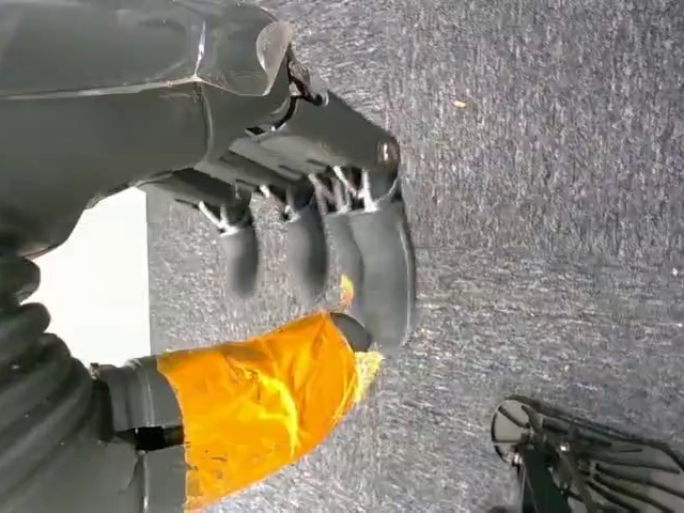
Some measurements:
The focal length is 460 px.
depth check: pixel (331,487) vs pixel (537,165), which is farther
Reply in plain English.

My answer is pixel (331,487).

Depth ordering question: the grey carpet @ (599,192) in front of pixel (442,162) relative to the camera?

yes

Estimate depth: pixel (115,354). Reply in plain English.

I'd estimate 1288 mm.

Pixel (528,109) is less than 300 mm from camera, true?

no

